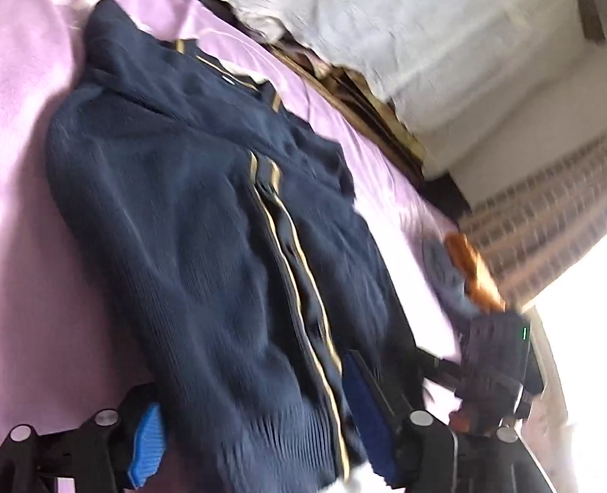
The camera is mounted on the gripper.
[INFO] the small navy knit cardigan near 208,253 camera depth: 158 mm
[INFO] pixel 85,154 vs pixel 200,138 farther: Pixel 200,138
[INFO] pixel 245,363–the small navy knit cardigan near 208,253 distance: 62 mm
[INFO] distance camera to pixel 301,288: 198 mm
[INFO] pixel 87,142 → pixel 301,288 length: 154 mm
